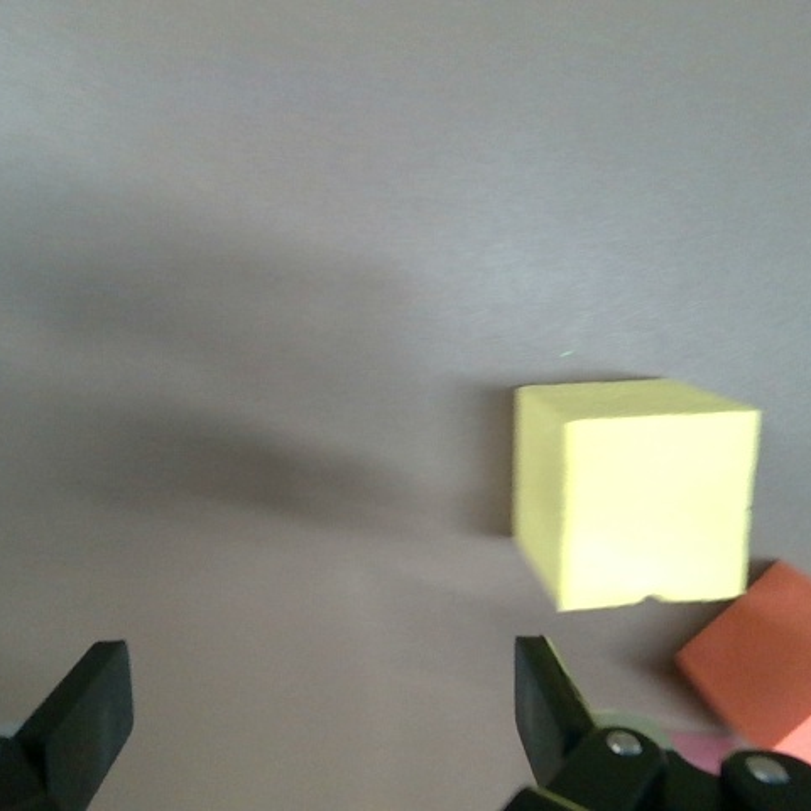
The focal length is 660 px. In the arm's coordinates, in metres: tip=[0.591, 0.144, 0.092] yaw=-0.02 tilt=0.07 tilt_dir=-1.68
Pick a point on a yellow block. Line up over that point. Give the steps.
Yellow block: pixel (637, 492)
Going straight down, the gripper lands at: (339, 514)
Error right in the image ≈ 0.095 m
Error up in the image ≈ 0.025 m
Image right, in the arm's axes = (cos(yaw), sin(yaw)) = (cos(-0.02), sin(-0.02)) = (1.000, -0.020)
Image up, in the arm's axes = (-sin(yaw), cos(yaw)) = (0.020, 1.000)
Move = error right × image right + error up × image up = 0.095 × (1.000, -0.020) + 0.025 × (0.020, 1.000) = (0.096, 0.023) m
New position = tip + move = (0.591, 0.144) + (0.096, 0.023) = (0.687, 0.167) m
Length of the move = √(0.096² + 0.023²) = 0.099 m
Lined up already (within 0.02 m)? 0.099 ≥ 0.02, so no
